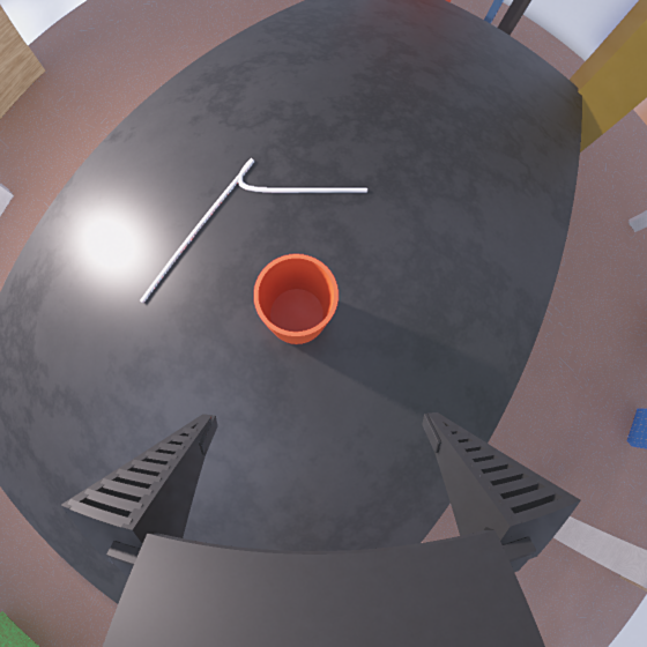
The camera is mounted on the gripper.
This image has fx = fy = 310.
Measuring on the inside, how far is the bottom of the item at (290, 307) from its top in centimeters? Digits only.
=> 12.0
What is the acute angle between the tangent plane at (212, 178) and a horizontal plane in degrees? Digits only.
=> 0
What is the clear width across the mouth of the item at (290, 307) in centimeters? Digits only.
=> 7.5
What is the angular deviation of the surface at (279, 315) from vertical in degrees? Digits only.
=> 90
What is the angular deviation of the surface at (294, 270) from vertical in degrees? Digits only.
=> 1
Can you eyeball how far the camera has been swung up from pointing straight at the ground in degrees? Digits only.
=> 9
